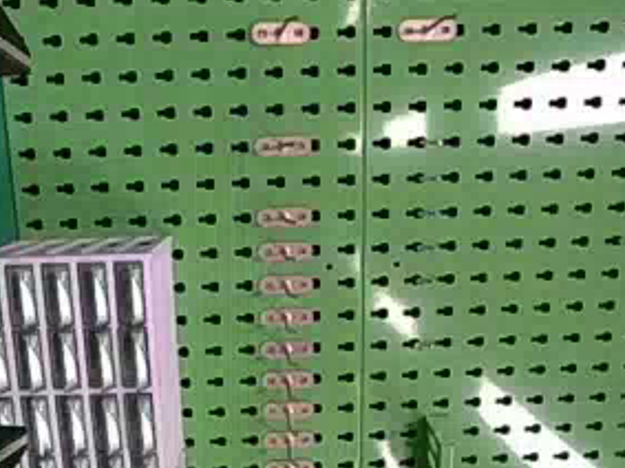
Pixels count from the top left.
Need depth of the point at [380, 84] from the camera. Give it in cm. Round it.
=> 68 cm.
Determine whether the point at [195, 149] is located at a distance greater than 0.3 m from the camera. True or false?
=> True.
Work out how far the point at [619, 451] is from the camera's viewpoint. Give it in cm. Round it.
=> 81 cm.
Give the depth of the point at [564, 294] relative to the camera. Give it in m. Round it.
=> 0.76 m.
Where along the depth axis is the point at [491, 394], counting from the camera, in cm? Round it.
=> 77 cm.
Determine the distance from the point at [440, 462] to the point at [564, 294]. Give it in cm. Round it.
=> 31 cm.
